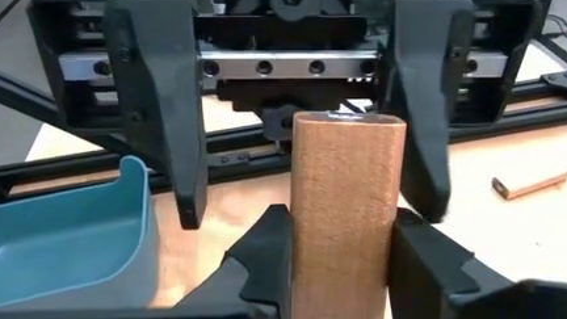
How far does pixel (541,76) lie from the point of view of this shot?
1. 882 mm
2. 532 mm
2
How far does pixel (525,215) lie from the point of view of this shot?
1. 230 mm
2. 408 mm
2
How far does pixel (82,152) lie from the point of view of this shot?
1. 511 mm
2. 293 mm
1
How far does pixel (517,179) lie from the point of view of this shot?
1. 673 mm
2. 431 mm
2
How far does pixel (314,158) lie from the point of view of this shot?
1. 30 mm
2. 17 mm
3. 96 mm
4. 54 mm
3
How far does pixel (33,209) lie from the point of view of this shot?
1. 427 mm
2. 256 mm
1
